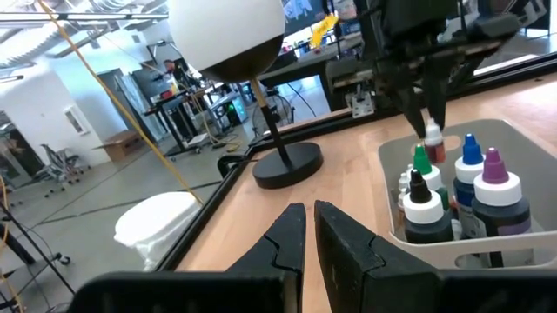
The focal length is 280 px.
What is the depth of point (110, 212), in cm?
342.0
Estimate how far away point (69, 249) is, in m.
2.856
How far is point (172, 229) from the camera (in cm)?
117.7
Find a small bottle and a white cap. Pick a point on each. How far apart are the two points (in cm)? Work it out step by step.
Small bottle: pixel (433, 143), depth ≈ 28.1 cm
White cap: pixel (424, 213), depth ≈ 21.7 cm
Offset in the image plane ≈ 7.1 cm
Depth offset = 28.1 − 21.7 = 6.4 cm
Total distance = √(offset in the image plane² + depth offset²) = √(7.1² + 6.4²) = 9.6 cm
